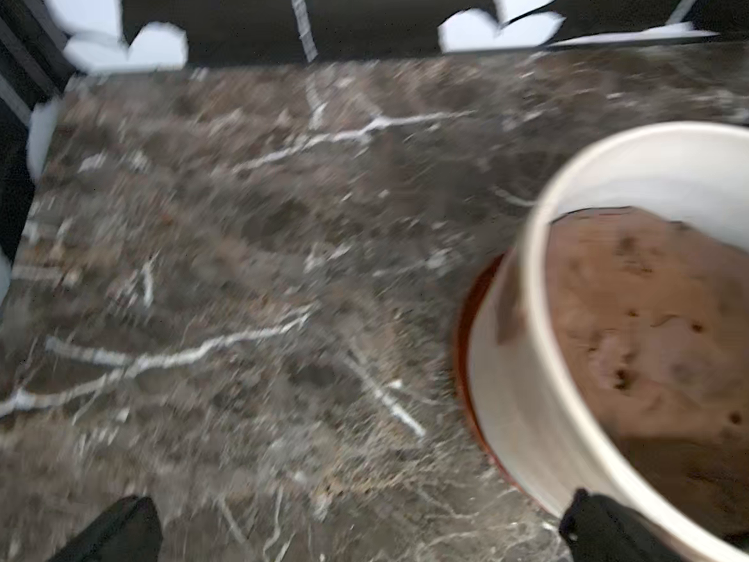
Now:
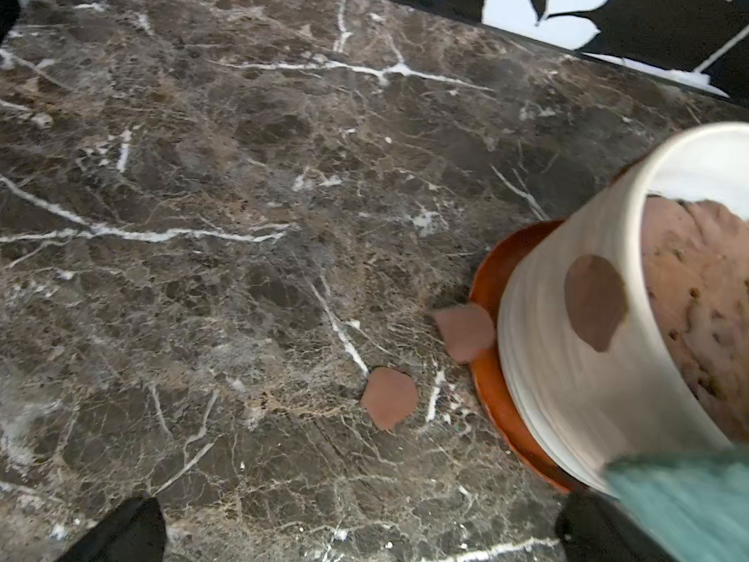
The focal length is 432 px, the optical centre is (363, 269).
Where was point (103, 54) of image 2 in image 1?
[111, 200]
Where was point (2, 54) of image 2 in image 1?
[28, 230]
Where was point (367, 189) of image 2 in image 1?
[375, 247]
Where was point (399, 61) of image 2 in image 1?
[375, 116]
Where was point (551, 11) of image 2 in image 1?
[507, 19]
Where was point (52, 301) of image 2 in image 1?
[115, 444]
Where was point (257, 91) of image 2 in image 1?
[252, 188]
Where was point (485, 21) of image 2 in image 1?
[447, 49]
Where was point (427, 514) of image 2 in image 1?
[517, 561]
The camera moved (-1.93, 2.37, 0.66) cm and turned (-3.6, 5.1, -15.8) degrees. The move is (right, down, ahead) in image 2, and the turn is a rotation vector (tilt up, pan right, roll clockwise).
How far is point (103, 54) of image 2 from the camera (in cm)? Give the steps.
Match in image 1: (111, 200)
Lens distortion: small, but non-square pixels can throw off triangulation
Depth by eye: about 39.7 cm
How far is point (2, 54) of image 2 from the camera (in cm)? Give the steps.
Match in image 1: (28, 230)
Lens distortion: small, but non-square pixels can throw off triangulation
Depth by eye: about 38.0 cm
